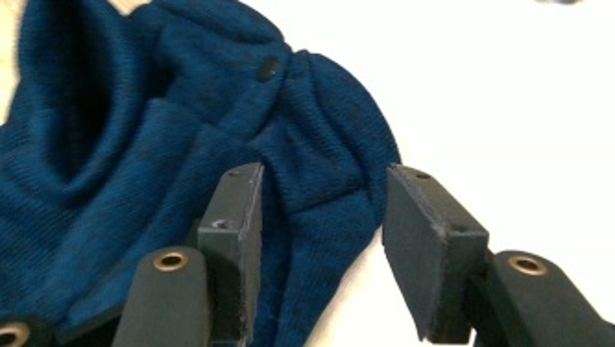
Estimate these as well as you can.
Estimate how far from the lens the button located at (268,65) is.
6.7 inches or so.
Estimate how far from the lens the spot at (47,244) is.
5.4 inches or so.
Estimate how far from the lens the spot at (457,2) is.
9.8 inches or so.
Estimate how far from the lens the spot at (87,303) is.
4.7 inches or so.
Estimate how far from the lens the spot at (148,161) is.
5.0 inches or so.
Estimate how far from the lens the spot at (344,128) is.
6.4 inches or so.
